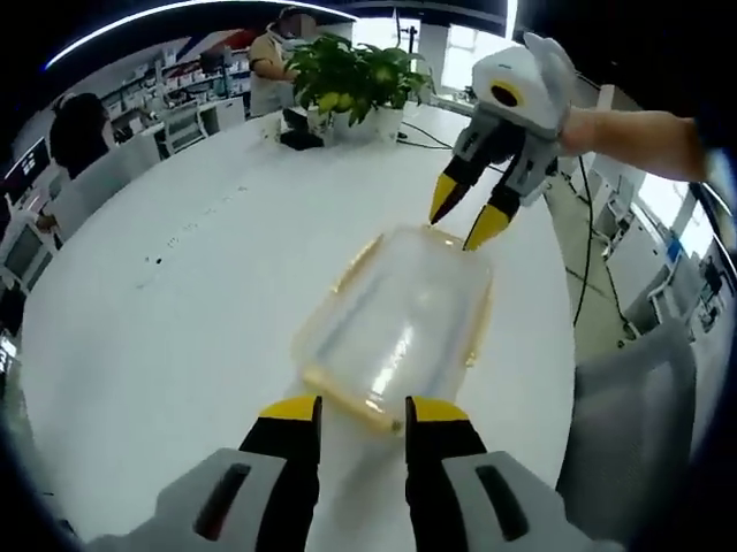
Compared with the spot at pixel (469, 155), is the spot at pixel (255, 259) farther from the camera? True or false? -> True.
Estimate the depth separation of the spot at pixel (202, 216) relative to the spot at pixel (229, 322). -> 11.2 cm.
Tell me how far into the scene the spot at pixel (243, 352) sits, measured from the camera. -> 20.6 cm.
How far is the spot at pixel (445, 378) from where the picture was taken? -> 20.6 cm.
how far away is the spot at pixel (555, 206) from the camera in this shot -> 234.2 cm.
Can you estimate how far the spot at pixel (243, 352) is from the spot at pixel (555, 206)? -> 358.4 cm.
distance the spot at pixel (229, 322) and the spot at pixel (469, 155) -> 28.2 cm.
